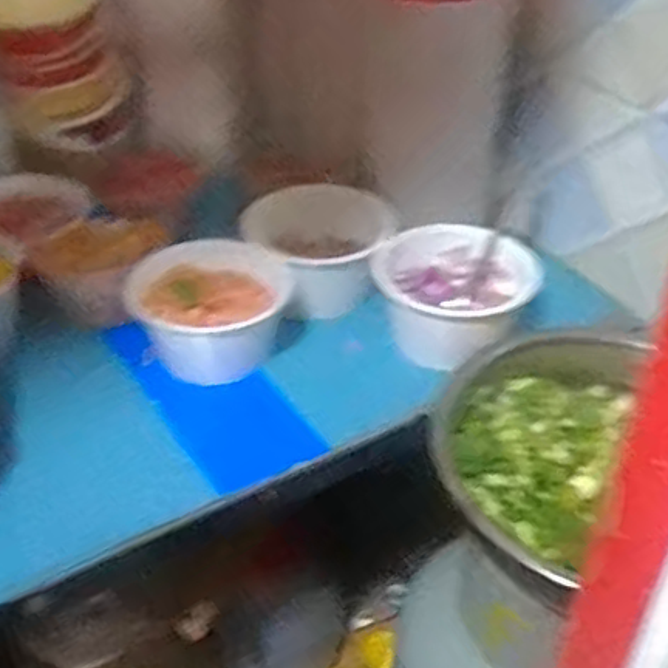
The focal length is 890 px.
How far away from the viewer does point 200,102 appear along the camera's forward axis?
1.23 metres

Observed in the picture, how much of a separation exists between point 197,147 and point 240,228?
0.21 metres

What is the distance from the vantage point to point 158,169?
4.095 ft

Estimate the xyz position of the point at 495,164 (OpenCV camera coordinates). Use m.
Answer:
(0.209, -0.220, 1.165)

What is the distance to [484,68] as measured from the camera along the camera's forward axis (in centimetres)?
111.8

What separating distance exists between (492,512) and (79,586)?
438 mm

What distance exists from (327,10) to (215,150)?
26.6 centimetres

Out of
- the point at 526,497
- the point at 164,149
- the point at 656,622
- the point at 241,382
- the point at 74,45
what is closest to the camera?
the point at 656,622

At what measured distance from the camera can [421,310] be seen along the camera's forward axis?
3.230 feet

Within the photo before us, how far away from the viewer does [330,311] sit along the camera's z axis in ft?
3.30

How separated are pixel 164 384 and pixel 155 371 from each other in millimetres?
17

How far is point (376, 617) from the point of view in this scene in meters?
1.53

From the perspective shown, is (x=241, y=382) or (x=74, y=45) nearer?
(x=241, y=382)

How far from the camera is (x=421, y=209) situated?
122.4 centimetres

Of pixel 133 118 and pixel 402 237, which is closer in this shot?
pixel 402 237

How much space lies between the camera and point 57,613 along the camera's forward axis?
92.7 cm

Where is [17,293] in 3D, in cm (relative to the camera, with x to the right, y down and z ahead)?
(-33.9, -4.4, 94.1)

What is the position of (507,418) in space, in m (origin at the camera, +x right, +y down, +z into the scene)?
(0.184, 0.089, 0.947)

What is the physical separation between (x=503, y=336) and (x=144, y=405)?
0.40 metres

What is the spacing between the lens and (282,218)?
112.0cm

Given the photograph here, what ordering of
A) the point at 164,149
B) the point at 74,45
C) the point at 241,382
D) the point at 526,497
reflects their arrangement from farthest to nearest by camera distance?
the point at 164,149 > the point at 74,45 > the point at 241,382 > the point at 526,497

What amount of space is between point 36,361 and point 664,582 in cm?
69.2
